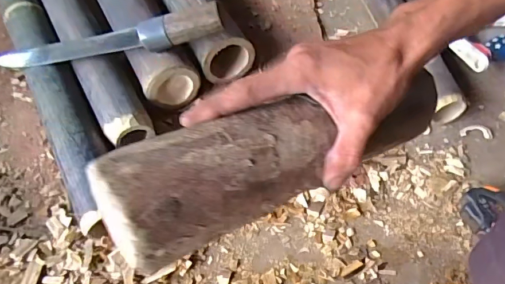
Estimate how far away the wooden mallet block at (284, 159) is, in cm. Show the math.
Endpoints: (109, 235), (424, 71)
Actual size ≈ 24.1 cm
Apparent size = √((424 − 109)² + (235 − 71)²) = 355 px
Focal length ≈ 420 px
Depth = focal length × actual size ÷ apparent size = 420 × 24.1 ÷ 355 = 28.5 cm
